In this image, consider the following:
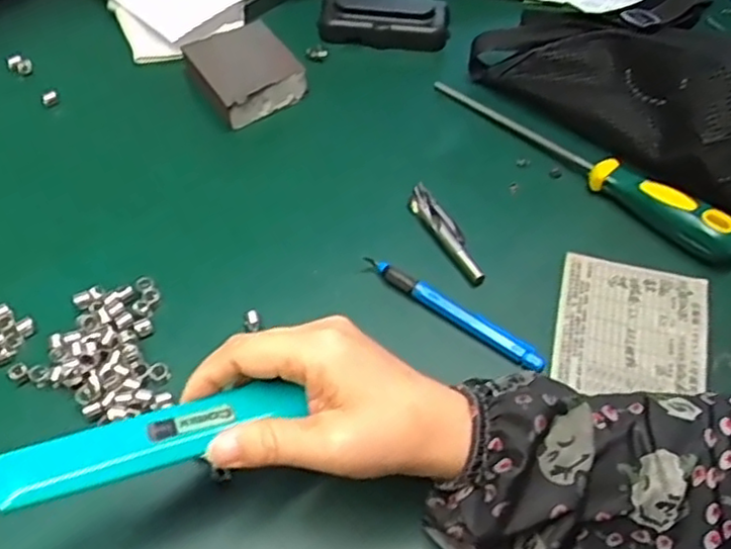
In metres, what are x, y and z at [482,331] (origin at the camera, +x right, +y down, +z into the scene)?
(0.070, 0.034, 0.415)

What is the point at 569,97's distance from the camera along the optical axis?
0.516 m

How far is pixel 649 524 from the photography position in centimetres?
30.9

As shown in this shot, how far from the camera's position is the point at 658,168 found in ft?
1.651

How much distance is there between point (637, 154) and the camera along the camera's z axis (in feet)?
1.668

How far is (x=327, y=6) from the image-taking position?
60.2cm

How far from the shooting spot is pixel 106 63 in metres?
0.574

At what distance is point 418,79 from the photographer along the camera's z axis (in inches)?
22.06

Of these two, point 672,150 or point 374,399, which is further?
point 672,150

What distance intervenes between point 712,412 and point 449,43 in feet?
1.296

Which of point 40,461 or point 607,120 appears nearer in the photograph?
point 40,461

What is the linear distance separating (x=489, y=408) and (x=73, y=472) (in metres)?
0.174

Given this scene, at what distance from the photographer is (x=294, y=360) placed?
293 millimetres

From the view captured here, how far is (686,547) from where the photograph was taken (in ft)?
1.005

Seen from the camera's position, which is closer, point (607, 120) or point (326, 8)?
point (607, 120)

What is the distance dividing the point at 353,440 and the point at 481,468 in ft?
0.192

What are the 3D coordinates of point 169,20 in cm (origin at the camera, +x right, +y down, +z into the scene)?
(-16.2, -21.0, 58.1)

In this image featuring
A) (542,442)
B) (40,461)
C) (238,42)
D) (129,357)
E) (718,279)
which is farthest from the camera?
(238,42)

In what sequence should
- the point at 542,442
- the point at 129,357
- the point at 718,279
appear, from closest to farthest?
the point at 542,442 < the point at 129,357 < the point at 718,279

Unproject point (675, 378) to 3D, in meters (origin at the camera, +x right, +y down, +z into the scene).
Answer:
(0.183, 0.061, 0.407)

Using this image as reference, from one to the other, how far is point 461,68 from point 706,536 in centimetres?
39.2

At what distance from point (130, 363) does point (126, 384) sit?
1.2 cm

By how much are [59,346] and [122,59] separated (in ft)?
0.908
